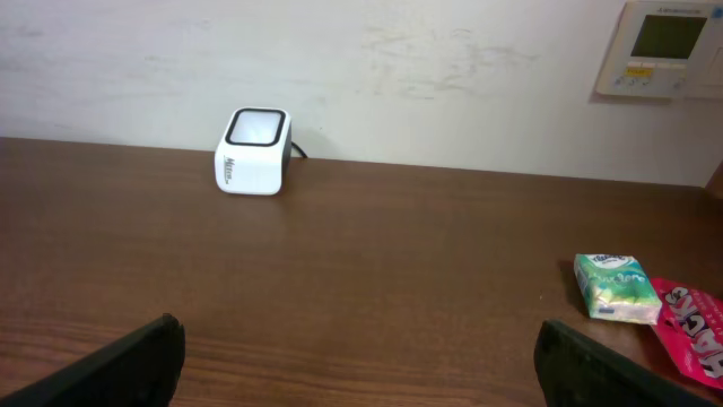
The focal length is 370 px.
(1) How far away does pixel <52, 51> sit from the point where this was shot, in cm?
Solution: Close to 57.3 centimetres.
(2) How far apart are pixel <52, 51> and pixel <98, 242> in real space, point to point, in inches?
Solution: approx 15.2 inches
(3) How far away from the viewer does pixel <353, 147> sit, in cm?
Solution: 62.6 centimetres or so.
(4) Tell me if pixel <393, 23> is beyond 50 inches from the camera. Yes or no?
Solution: no
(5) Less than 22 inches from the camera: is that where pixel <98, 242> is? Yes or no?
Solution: yes
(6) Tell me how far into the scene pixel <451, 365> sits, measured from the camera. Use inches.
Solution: I'd say 11.4 inches.
